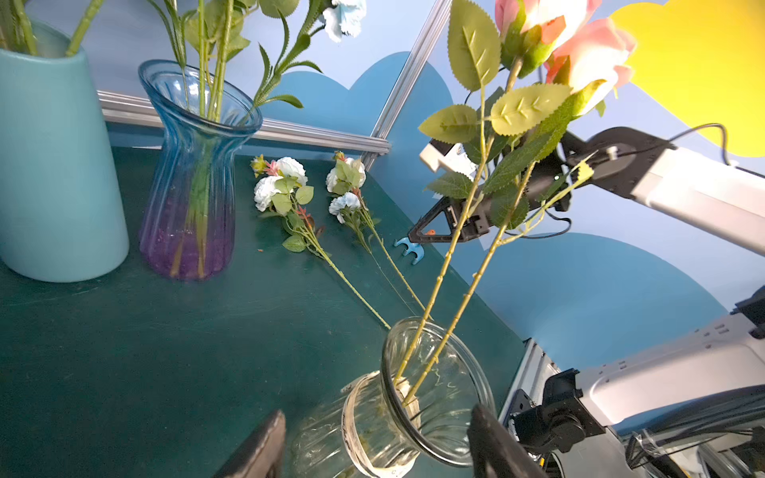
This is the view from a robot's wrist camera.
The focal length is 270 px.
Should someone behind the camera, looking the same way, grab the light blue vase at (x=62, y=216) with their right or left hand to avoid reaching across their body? left
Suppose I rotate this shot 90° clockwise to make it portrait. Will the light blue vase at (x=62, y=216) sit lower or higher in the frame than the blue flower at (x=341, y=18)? higher
